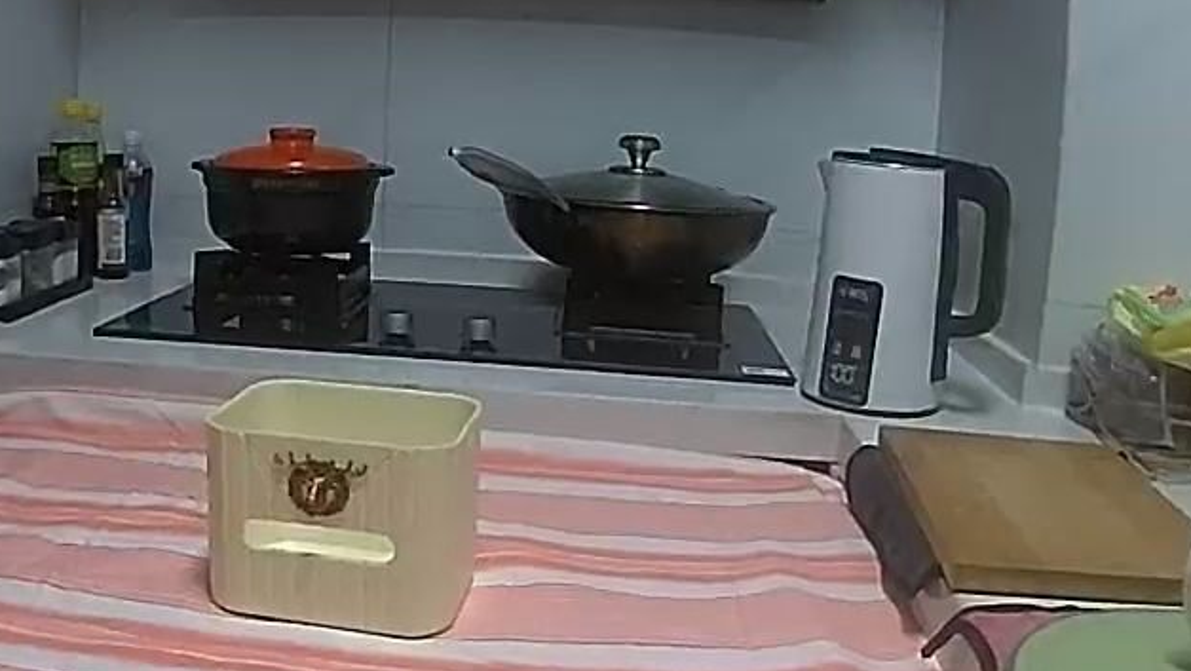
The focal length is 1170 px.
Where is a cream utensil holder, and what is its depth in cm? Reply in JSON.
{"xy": [340, 493], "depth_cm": 70.0}
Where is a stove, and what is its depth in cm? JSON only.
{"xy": [299, 305], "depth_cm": 136.3}
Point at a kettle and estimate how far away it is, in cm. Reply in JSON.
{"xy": [901, 295], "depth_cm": 101.6}
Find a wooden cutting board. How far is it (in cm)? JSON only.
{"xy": [1058, 519], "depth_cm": 72.3}
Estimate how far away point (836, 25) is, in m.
1.506
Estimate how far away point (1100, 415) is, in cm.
99.1
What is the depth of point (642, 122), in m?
1.581
